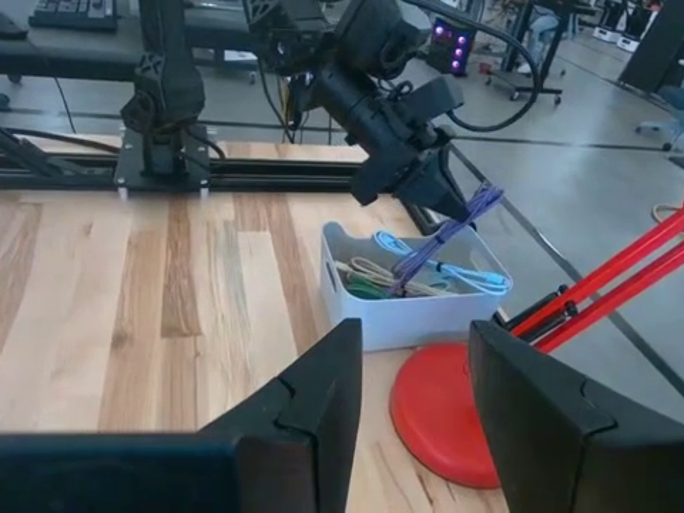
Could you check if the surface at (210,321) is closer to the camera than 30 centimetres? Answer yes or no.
No

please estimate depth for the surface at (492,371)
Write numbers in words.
Nine centimetres

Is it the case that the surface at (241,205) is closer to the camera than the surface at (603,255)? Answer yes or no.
Yes

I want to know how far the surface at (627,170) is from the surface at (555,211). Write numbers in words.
One hundred thirty-one centimetres

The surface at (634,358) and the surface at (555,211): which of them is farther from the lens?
The surface at (555,211)

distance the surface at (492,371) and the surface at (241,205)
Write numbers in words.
Sixty-four centimetres

